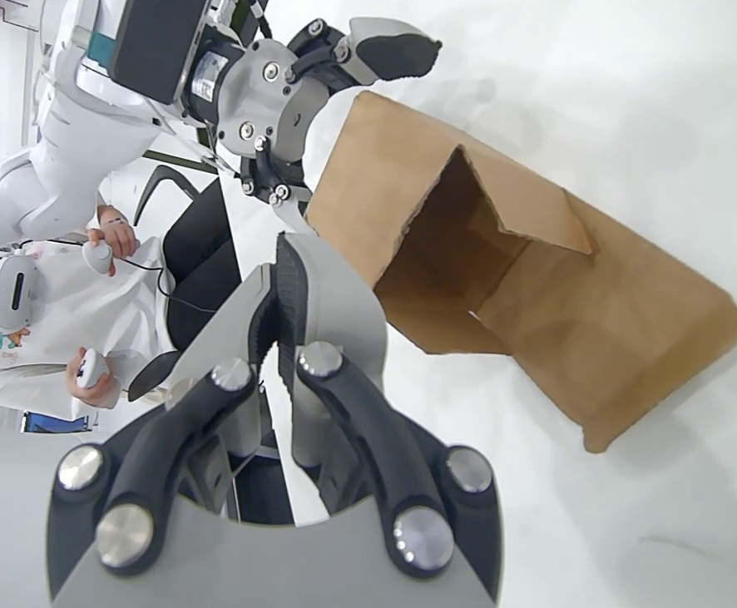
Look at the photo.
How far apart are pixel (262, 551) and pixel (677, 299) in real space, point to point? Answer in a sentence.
It comes to 179 millimetres.
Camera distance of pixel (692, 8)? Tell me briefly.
Roughly 161 millimetres from the viewpoint.
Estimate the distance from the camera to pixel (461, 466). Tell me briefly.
Somewhere near 76 millimetres.
